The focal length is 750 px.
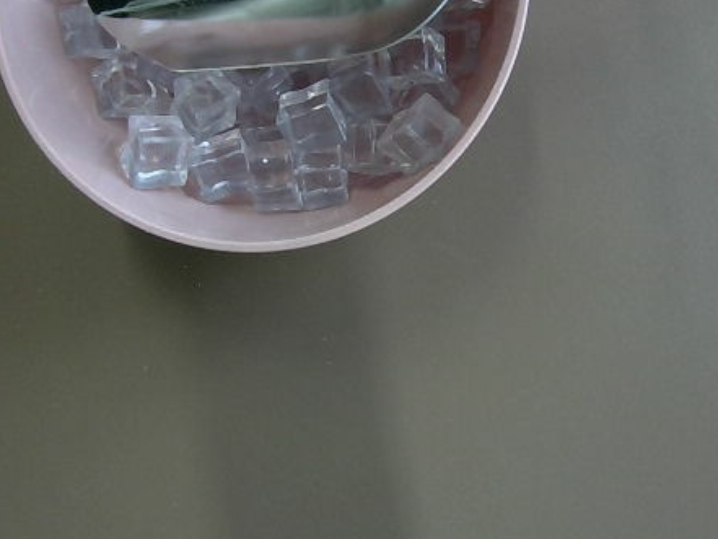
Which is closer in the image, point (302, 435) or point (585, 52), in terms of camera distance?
point (585, 52)

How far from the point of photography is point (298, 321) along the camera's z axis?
375 mm

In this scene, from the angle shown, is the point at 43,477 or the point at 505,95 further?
the point at 43,477

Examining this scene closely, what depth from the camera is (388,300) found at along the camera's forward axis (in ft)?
1.212

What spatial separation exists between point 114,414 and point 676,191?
0.296m

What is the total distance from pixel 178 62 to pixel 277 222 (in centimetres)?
7.7

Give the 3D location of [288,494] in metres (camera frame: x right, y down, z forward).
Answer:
(-0.034, 0.110, 0.380)

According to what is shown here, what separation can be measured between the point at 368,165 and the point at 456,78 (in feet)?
0.175

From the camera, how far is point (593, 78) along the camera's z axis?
0.352 meters

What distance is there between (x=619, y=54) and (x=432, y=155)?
123 mm

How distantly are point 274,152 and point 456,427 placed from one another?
6.22 inches

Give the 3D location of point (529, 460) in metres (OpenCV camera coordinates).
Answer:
(0.082, 0.091, 0.364)

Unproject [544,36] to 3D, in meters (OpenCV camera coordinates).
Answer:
(0.090, -0.113, 0.354)

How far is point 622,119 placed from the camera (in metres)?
0.351

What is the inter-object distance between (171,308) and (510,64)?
21.0cm

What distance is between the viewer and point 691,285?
1.150ft

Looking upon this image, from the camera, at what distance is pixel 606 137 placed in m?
0.352

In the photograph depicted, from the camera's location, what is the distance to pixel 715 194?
1.139 ft

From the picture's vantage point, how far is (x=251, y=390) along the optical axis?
1.246ft

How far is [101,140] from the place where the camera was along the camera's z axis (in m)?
0.319
